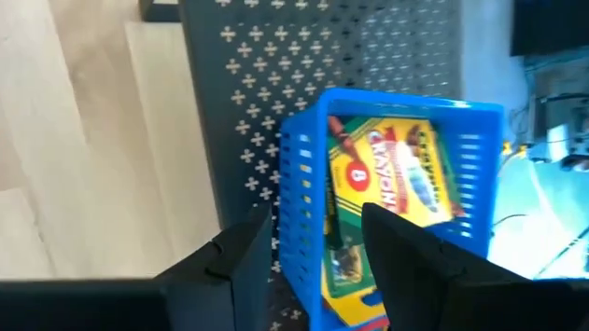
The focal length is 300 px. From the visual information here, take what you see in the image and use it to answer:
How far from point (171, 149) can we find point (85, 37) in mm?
113

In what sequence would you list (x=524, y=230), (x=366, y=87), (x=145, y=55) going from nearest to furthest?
(x=366, y=87), (x=145, y=55), (x=524, y=230)

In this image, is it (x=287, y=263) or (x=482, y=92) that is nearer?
(x=287, y=263)

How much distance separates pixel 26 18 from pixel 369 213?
11.27 inches

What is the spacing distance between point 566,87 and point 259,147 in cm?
340.0

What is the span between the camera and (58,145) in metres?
0.24

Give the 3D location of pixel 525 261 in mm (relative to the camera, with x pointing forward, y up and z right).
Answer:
(2785, -885, 2132)

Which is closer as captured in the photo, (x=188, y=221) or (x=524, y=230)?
(x=188, y=221)

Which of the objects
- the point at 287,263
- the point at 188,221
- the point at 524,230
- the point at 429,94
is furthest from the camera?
the point at 524,230

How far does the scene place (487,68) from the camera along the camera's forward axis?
207.8 cm

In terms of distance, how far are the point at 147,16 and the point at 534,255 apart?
3.67m

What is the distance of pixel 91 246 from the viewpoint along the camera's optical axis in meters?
0.27

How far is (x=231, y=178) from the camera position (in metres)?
0.16

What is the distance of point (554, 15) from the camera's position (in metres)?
1.99

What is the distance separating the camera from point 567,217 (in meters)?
3.17

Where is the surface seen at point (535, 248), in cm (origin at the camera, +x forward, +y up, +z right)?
(284.5, -78.1, 226.7)

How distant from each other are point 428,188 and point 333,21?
0.12 metres

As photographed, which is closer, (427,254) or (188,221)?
(427,254)

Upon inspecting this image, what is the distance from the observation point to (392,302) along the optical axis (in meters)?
0.08

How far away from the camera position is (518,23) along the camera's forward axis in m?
2.16

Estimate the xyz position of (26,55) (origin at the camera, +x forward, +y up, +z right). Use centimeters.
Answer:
(22.6, 8.3, -20.3)

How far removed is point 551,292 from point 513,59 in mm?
2840

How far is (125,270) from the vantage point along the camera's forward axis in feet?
0.93
